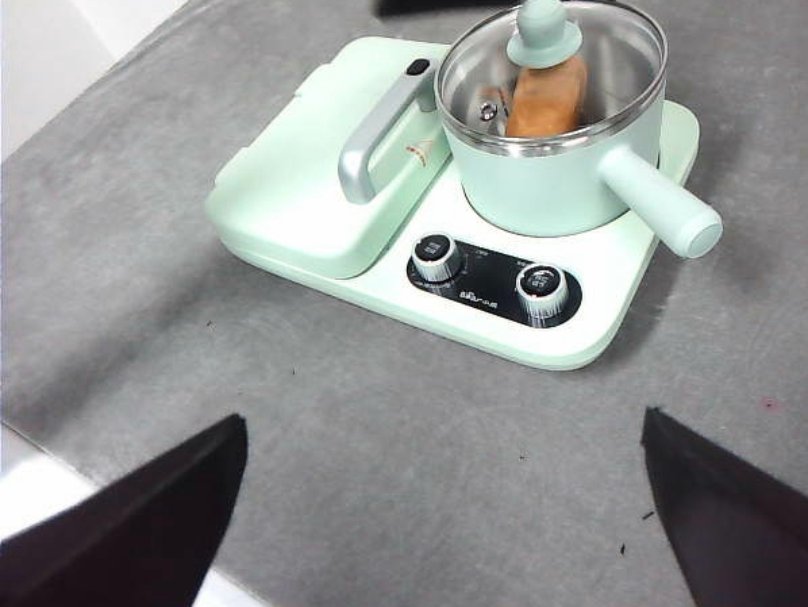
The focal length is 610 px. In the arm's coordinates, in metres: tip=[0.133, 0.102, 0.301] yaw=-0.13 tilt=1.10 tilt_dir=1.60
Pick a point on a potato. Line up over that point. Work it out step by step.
Potato: pixel (546, 95)
Going straight down, the gripper lands: below the picture
Gap right in the picture ≈ 0.031 m
Gap up in the picture ≈ 0.305 m
Picture right, in the arm's axes = (cos(yaw), sin(yaw)) = (cos(-0.13), sin(-0.13)) = (0.992, -0.130)
Picture up, in the arm's axes = (-sin(yaw), cos(yaw)) = (0.130, 0.992)
Move = gap right × picture right + gap up × picture up = 0.031 × (0.992, -0.130) + 0.305 × (0.130, 0.992) = (0.070, 0.299) m
Target = tip + move = (0.133, 0.102) + (0.070, 0.299) = (0.203, 0.401) m
Length of the move = √(0.070² + 0.299²) = 0.307 m
Already lined up (within 0.02 m)? 0.307 ≥ 0.02, so no
